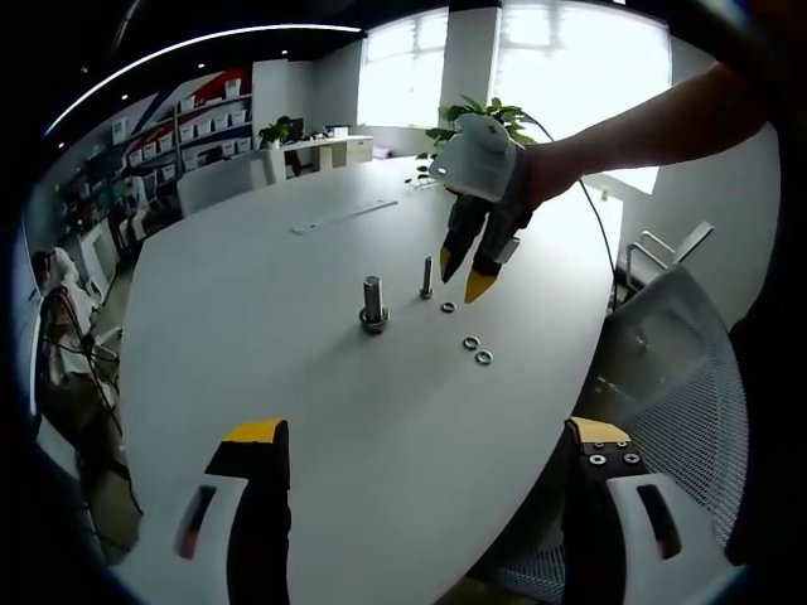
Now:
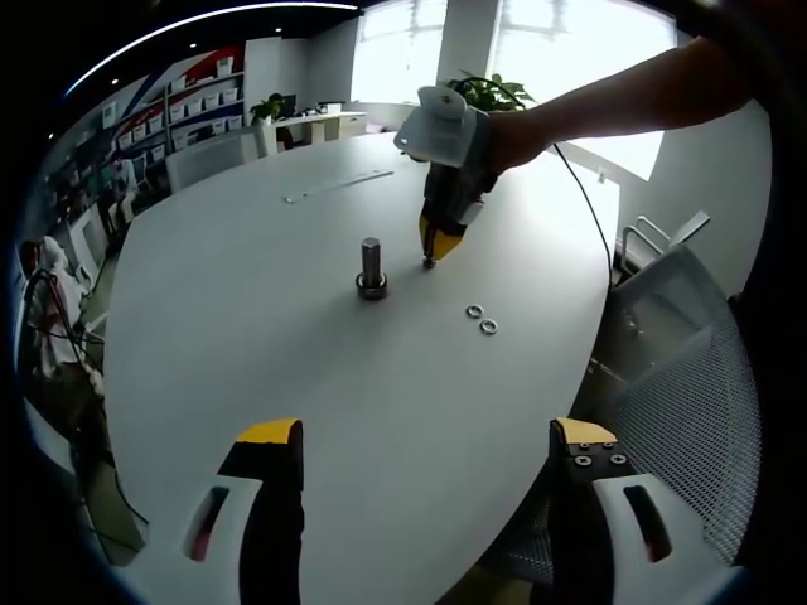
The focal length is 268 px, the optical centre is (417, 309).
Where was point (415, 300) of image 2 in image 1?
[415, 333]
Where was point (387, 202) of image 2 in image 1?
[391, 233]
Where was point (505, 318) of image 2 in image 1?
[500, 348]
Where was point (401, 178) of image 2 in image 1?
[405, 208]
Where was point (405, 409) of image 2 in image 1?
[402, 436]
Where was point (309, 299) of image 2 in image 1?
[315, 332]
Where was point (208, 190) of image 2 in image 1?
[218, 217]
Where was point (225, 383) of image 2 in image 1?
[237, 409]
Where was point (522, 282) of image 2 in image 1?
[520, 312]
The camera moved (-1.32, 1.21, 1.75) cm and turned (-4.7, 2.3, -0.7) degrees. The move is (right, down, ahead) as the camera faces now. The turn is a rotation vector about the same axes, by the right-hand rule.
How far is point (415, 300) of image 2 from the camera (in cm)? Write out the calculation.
Same point in image 1: (415, 333)
Lens distortion: small
With the camera's turn undone = (415, 333) rotated by (4.7, -2.3, 0.7) degrees = (404, 311)
Parallax in x = 404 - 415 = -11 px
Pixels from centre = 404 - 417 = -13 px
Depth = (focal length × move right - pixels from centre × move ahead) / parallax = (268 × (-1.32) - (-13) × 1.75) / (-11) = (-353.76 - (-22.75)) / (-11) = -331.01 / (-11) = 30.1 cm
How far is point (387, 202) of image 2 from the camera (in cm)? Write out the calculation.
Same point in image 1: (391, 233)
Lens distortion: small
With the camera's turn undone = (391, 233) rotated by (4.7, -2.3, 0.7) degrees = (380, 208)
Parallax in x = 380 - 387 = -7 px, too small to triangulate
Estimated depth ≈ 49.7 cm
